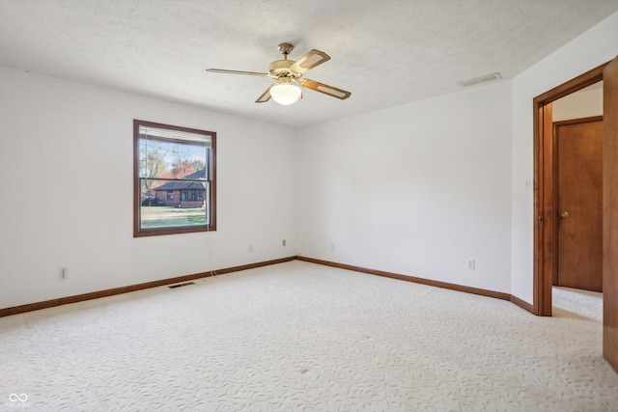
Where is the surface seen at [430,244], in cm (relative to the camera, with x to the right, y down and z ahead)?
(165, 52, 426)

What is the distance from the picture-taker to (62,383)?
201 centimetres

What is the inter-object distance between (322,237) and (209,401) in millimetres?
3949

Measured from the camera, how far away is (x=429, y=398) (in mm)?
1862

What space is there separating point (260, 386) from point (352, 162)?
150 inches

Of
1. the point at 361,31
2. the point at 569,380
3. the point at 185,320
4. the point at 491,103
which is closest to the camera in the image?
the point at 569,380

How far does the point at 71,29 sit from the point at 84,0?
0.49 metres

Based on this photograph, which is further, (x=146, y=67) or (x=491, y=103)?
(x=491, y=103)

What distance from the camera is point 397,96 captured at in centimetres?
416

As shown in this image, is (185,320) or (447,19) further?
(185,320)

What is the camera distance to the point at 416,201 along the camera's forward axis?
4.39m

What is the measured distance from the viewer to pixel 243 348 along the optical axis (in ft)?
8.09

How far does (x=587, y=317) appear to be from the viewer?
3.08 m

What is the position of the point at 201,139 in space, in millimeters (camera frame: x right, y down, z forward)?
(-1641, -1015, 4777)

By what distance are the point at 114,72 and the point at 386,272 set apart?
425cm

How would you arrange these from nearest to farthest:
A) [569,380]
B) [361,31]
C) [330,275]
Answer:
[569,380]
[361,31]
[330,275]

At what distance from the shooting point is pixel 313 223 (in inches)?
228

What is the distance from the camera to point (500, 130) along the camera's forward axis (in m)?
3.65

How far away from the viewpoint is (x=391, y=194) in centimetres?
466

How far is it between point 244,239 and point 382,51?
358 cm

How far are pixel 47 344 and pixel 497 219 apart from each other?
4.58m

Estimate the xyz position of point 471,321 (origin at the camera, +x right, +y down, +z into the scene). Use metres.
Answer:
(1.55, 1.10, 2.99)

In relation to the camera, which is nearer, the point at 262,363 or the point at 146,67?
the point at 262,363
